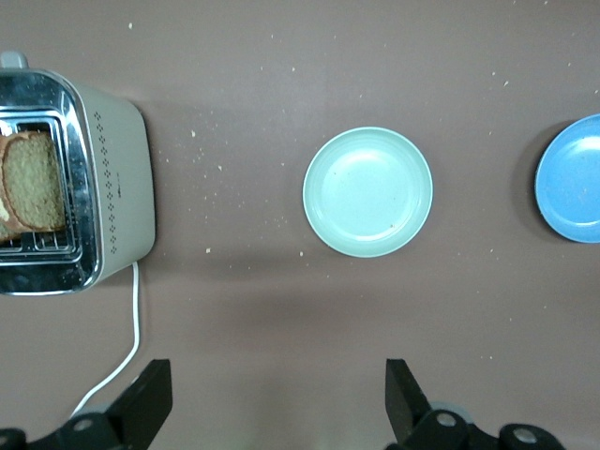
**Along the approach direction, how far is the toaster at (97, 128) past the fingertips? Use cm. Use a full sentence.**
Along where the gripper points, the separation between its tips and the toaster at (97, 128) is 25.9 centimeters.

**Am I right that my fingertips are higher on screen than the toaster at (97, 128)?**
No.

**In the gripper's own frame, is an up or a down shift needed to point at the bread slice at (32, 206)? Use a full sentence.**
In the end effector's frame, pointing straight at the bread slice at (32, 206) requires the gripper to move up.

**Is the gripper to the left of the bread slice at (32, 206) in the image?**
No.

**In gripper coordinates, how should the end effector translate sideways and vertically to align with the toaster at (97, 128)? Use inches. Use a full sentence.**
To line the gripper up with the toaster at (97, 128) in its own frame, it should move 8.8 inches left and 6.1 inches up.

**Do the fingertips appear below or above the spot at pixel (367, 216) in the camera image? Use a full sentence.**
In the camera image, the fingertips are below the spot at pixel (367, 216).

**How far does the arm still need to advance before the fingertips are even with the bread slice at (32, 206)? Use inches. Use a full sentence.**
The forward distance from the fingertips along the tool axis to the bread slice at (32, 206) is 8.5 inches.

